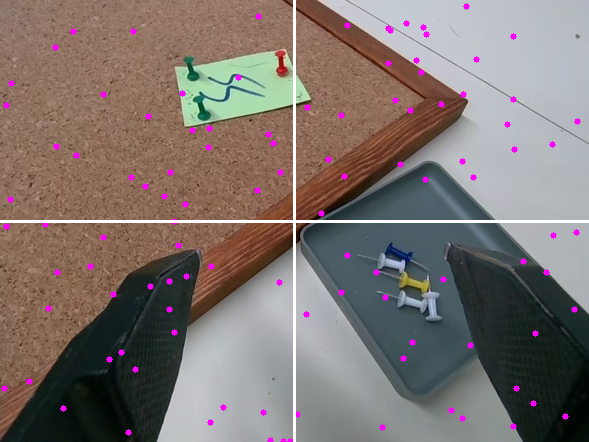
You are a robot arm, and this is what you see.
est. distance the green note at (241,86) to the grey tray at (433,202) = 5 inches
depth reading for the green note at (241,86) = 9 inches
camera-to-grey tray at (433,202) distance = 8 inches
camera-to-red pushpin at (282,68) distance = 9 inches
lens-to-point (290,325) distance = 7 inches
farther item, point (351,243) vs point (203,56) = point (203,56)
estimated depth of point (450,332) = 6 inches
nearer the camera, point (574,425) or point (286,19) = point (574,425)
